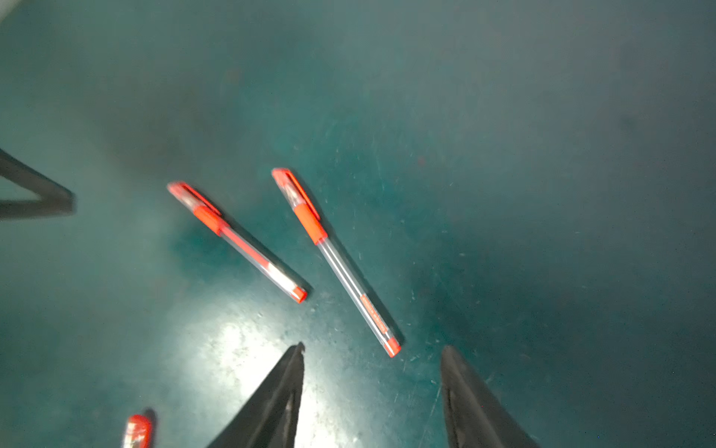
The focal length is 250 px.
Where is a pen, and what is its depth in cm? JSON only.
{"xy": [284, 178], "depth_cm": 19.4}
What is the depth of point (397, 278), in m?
0.170
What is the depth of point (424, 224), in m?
0.176
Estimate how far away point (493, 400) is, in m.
0.063
